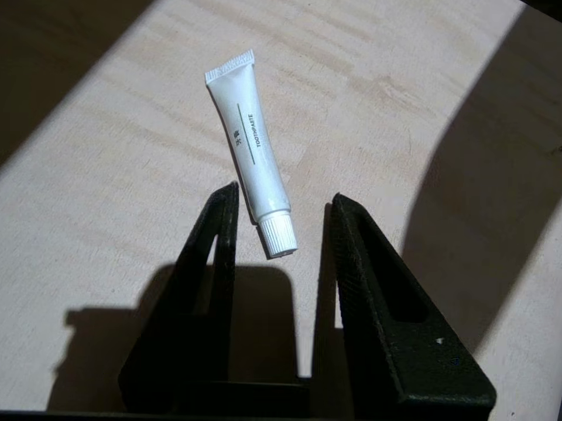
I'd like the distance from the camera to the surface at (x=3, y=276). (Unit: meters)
0.108 m from the camera.
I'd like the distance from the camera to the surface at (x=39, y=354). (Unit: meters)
0.105 m from the camera.
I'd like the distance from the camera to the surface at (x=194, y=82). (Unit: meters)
0.142 m from the camera.
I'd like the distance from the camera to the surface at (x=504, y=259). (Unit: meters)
0.153 m from the camera.
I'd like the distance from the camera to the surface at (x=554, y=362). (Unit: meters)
0.150 m from the camera.
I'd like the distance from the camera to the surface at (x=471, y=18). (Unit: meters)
0.185 m from the camera.
